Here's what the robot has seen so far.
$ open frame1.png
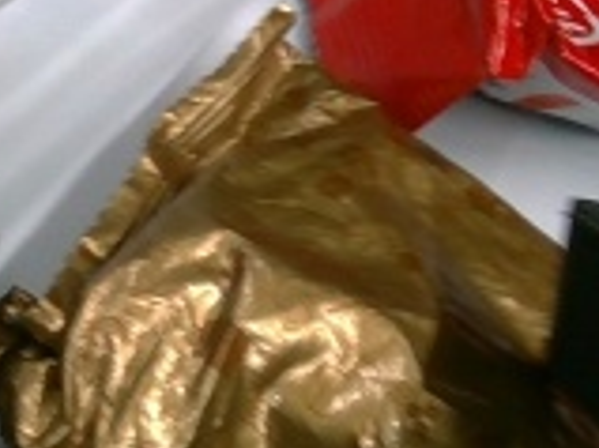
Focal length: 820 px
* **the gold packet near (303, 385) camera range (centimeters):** 8.0
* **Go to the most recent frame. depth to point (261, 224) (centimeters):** 8.8
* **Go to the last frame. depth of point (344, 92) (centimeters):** 10.9
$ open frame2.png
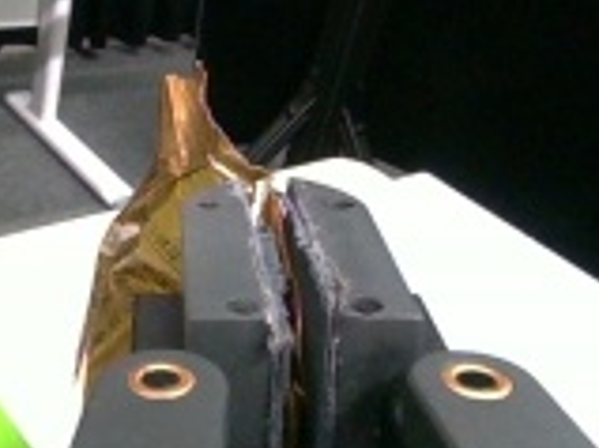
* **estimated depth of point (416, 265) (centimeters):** 46.7
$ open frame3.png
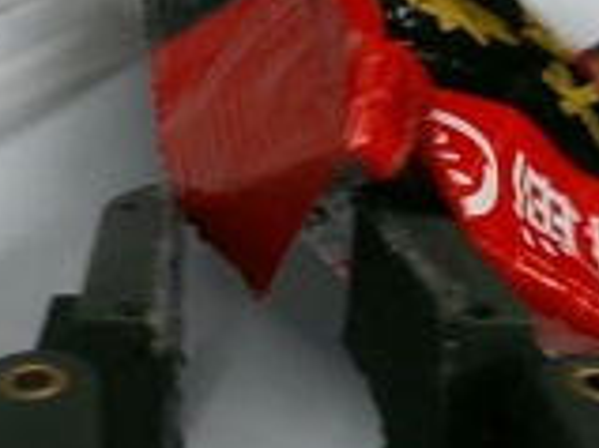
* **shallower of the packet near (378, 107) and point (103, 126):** packet near (378, 107)
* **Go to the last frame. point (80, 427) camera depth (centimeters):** 6.3
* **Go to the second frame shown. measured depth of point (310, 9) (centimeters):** 152.8
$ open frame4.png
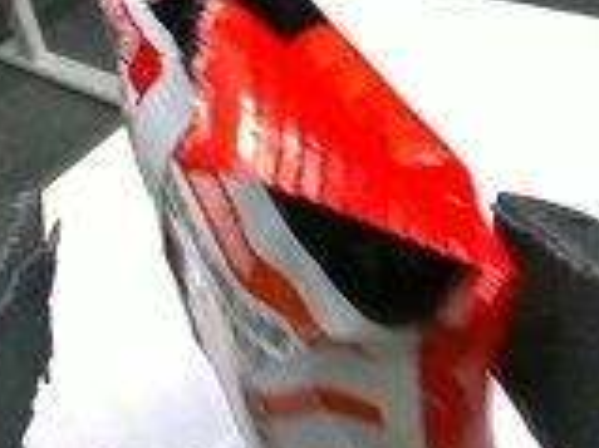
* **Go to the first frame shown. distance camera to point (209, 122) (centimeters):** 10.0
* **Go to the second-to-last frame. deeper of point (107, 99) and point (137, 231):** point (107, 99)
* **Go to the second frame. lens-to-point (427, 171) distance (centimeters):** 163.4
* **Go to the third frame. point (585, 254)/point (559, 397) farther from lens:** point (585, 254)
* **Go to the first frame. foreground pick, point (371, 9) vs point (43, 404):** point (43, 404)
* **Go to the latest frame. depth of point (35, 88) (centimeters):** 177.1
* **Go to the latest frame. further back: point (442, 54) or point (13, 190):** point (13, 190)
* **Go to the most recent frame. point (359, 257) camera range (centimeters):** 7.9
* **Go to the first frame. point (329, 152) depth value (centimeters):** 9.9
